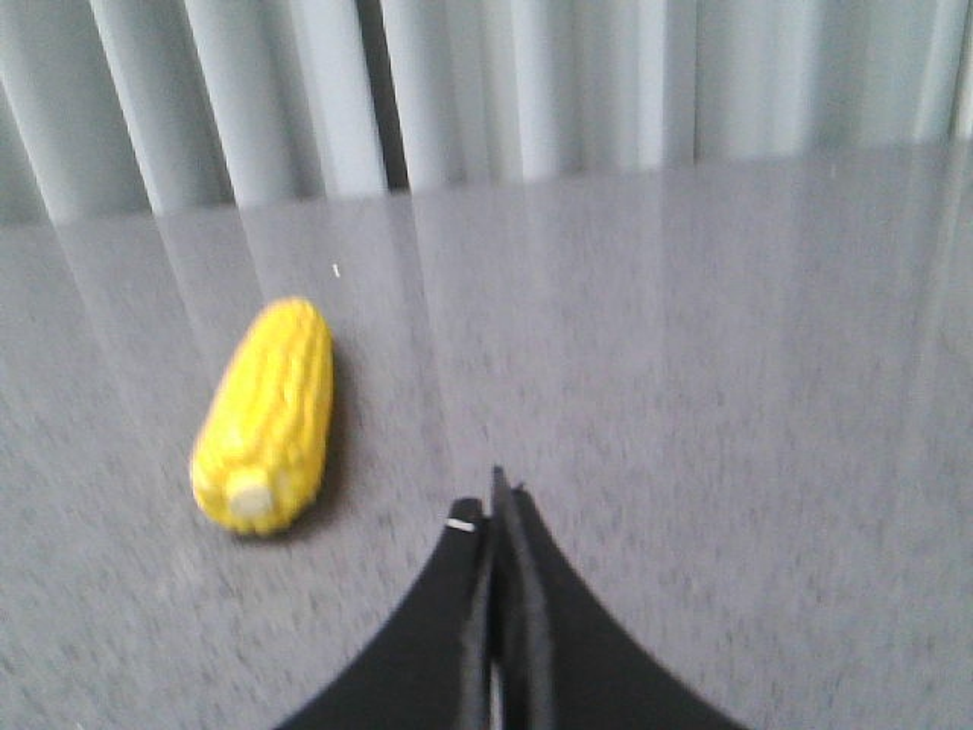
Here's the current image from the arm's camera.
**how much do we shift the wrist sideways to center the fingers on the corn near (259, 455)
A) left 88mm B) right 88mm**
A)

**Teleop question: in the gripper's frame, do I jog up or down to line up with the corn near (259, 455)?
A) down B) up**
A)

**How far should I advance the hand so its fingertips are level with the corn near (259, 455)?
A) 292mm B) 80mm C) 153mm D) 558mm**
C)

